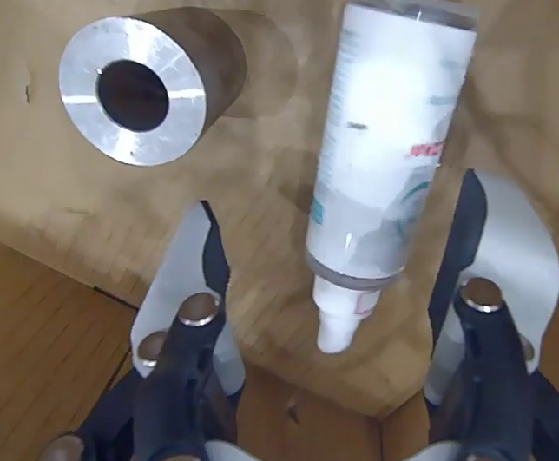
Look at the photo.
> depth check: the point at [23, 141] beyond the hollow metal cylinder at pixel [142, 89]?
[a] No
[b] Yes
b
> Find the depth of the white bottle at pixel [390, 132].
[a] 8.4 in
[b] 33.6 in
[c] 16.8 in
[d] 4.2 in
d
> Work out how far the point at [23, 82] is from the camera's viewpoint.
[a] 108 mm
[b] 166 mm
b
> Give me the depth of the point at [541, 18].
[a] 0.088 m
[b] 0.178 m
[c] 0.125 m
c
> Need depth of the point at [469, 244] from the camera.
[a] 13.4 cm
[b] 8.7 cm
b
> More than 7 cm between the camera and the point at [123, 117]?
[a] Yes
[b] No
a
